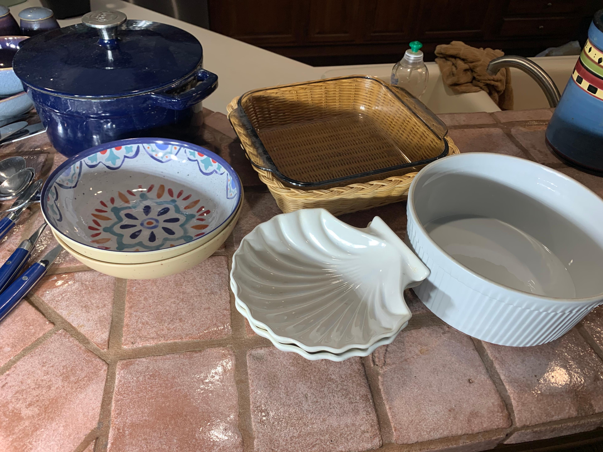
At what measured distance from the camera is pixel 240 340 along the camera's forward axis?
48 cm

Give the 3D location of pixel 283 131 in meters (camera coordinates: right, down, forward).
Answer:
(-0.03, -0.17, 0.78)

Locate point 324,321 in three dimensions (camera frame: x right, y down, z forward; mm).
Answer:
(23, 97, 433)

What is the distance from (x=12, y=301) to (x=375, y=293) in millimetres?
407

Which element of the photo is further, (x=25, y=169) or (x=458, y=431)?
(x=25, y=169)

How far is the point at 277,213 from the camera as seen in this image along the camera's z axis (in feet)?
2.05

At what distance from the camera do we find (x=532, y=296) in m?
0.37

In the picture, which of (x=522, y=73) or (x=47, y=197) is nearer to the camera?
(x=47, y=197)

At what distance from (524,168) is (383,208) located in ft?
0.63

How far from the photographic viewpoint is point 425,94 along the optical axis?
4.57 feet

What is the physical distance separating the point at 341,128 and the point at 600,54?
402 mm

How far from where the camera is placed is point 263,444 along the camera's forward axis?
1.31 ft

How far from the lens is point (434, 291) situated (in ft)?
1.47

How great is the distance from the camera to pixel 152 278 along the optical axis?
516 mm

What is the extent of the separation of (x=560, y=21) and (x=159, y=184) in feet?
8.64

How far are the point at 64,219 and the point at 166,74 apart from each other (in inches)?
9.1

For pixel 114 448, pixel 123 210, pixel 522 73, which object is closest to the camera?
pixel 114 448

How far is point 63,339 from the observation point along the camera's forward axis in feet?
1.54

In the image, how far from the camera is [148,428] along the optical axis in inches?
15.9

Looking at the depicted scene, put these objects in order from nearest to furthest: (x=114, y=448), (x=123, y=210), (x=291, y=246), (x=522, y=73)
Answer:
(x=114, y=448) < (x=291, y=246) < (x=123, y=210) < (x=522, y=73)

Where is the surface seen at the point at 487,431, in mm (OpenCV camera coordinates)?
(185, 205, 423)

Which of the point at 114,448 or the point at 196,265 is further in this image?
the point at 196,265

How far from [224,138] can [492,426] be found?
0.59 m
